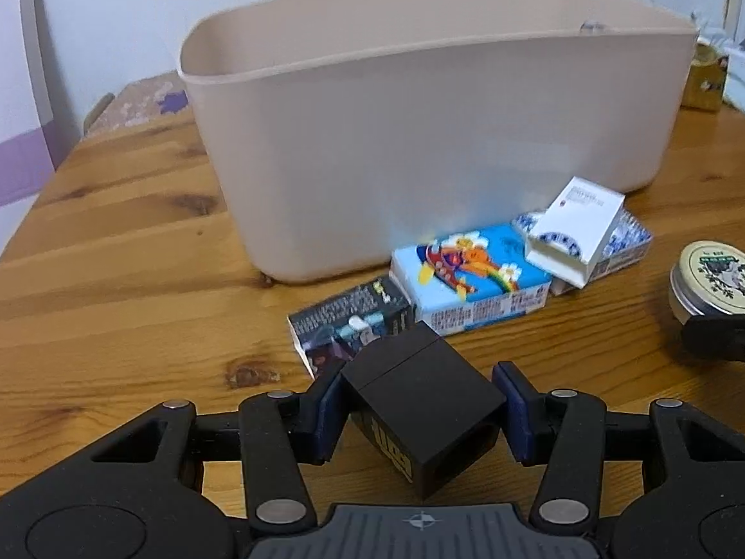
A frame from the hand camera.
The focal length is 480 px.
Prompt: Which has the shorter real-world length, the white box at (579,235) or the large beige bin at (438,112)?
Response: the white box

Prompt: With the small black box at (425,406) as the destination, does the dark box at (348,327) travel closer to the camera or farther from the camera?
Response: closer

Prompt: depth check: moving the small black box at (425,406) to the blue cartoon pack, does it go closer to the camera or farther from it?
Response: farther

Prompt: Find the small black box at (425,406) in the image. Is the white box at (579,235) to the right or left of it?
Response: right

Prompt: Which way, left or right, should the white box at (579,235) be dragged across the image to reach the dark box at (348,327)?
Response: left

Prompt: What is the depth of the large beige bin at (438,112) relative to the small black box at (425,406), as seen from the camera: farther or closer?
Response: farther

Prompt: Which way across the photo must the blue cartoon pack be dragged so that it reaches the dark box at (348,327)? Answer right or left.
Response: left

